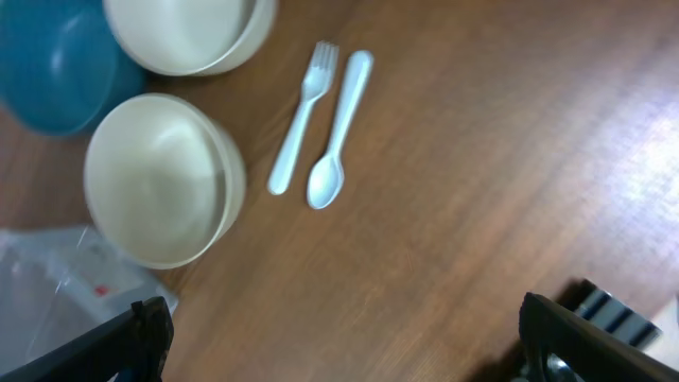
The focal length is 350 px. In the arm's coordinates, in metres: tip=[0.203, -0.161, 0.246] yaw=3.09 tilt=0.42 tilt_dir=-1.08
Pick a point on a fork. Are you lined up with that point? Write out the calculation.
Fork: at (316, 83)
Where the gripper would land: (396, 207)
Error right in the picture ≈ -0.082 m
Error up in the picture ≈ 0.125 m
Picture right, in the arm's axes = (cos(yaw), sin(yaw)) = (cos(3.09), sin(3.09)) = (-0.999, 0.052)
Picture up, in the arm's axes = (-sin(yaw), cos(yaw)) = (-0.052, -0.999)
Move = error right × picture right + error up × picture up = -0.082 × (-0.999, 0.052) + 0.125 × (-0.052, -0.999) = (0.075, -0.129) m
Target = tip + move = (0.203, -0.161) + (0.075, -0.129) = (0.278, -0.290) m
Length of the move = √(0.075² + (-0.129)²) = 0.149 m
Lined up (within 0.02 m)? 0.149 ≥ 0.02, so no
